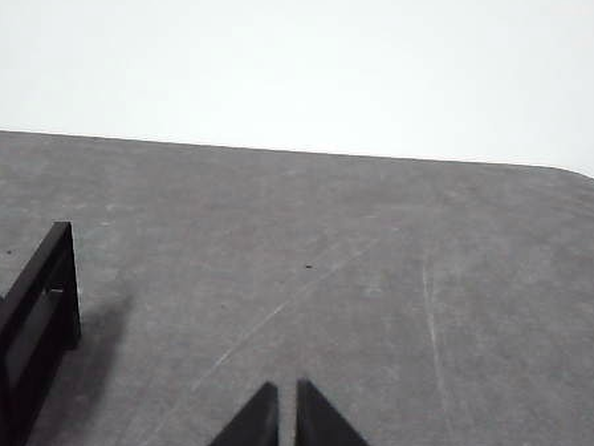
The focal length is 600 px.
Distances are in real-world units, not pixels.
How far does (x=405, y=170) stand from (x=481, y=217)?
13.5cm

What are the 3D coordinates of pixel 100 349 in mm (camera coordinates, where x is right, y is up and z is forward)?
(-117, -76, 351)

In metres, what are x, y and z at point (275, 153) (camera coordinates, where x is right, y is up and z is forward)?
(-0.027, 0.084, 0.727)

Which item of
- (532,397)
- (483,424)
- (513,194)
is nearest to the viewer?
(483,424)

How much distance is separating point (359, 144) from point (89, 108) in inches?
12.78

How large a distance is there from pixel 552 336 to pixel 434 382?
4.43 inches

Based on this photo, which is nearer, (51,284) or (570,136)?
(51,284)

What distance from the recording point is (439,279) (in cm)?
47.4

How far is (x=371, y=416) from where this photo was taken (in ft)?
1.055

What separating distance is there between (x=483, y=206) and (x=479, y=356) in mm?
278

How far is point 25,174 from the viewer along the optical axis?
1.919ft

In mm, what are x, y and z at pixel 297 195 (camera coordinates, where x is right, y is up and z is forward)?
(1, 27, 607)

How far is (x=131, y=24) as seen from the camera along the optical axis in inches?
26.55

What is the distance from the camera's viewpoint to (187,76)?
0.699 meters

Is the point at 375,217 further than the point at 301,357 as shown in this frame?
Yes

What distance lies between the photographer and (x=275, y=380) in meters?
0.341

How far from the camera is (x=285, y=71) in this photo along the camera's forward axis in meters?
0.703

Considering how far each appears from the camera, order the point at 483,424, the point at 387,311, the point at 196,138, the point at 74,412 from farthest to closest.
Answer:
the point at 196,138 → the point at 387,311 → the point at 483,424 → the point at 74,412

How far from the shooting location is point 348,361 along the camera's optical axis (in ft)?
1.197

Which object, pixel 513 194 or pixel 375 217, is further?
pixel 513 194

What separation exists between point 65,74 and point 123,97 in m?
0.067

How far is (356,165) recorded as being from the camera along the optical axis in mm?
714

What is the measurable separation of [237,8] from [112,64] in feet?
0.513
